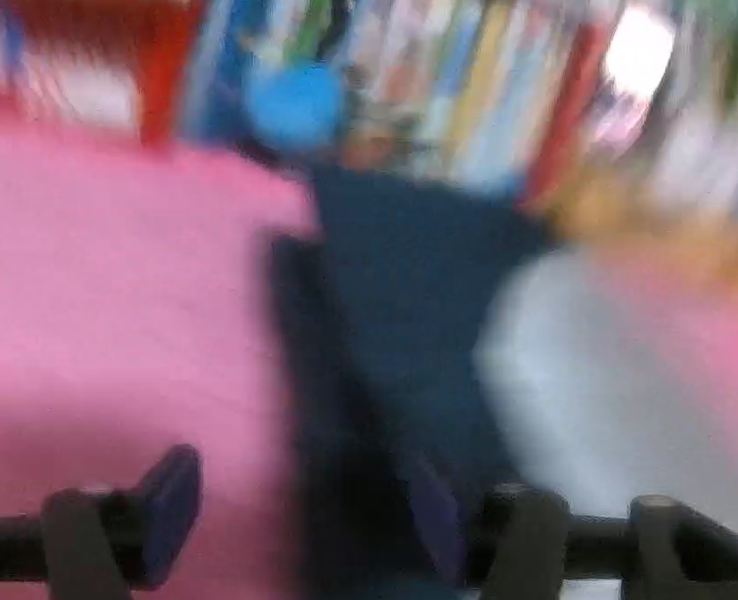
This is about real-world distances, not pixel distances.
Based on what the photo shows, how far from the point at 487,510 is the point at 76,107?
49.1 centimetres

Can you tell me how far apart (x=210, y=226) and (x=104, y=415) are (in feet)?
0.665

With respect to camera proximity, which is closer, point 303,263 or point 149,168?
point 303,263

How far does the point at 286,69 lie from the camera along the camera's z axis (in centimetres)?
49.4

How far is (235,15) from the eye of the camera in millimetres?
493

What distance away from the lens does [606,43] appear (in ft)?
1.984

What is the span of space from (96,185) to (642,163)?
0.515m

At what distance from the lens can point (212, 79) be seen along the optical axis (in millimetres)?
512

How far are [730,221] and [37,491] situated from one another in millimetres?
713

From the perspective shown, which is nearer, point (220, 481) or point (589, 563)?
point (589, 563)

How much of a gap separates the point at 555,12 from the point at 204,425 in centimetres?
51.1

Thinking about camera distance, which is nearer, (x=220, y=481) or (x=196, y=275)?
(x=220, y=481)

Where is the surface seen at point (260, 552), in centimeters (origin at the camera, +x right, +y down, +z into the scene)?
(-3.5, 8.4, 20.9)

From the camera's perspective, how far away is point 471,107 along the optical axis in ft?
2.007

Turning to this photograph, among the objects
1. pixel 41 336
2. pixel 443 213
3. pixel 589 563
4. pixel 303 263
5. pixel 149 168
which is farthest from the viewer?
pixel 149 168

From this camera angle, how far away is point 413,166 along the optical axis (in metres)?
0.587

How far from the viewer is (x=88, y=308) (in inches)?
11.69

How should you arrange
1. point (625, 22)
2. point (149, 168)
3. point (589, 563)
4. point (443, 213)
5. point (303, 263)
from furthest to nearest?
1. point (625, 22)
2. point (149, 168)
3. point (303, 263)
4. point (443, 213)
5. point (589, 563)

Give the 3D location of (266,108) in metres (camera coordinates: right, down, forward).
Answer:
(-0.076, -0.145, 0.487)

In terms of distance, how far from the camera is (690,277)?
2.208 feet

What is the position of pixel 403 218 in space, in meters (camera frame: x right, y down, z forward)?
(0.017, -0.040, 0.327)

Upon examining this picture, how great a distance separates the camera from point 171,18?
1.520ft

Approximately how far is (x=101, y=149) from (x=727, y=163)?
0.618 meters
